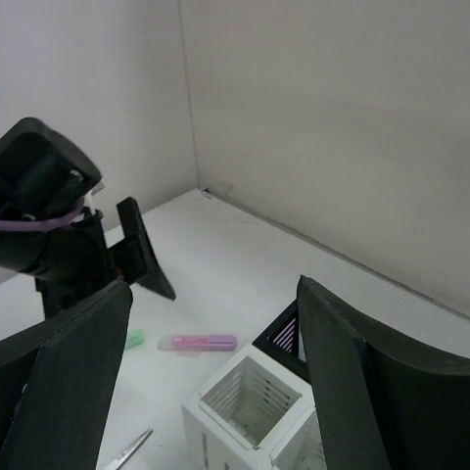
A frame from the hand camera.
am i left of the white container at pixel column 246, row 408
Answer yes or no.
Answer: Yes.
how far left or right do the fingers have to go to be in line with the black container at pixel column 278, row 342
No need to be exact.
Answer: 3 inches right.
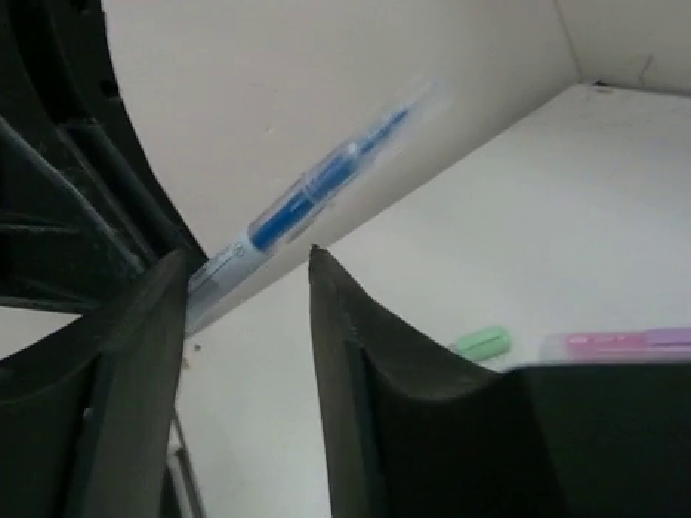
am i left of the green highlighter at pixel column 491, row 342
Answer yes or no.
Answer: Yes.
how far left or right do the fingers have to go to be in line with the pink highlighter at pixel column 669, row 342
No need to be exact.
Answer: 12 inches right.
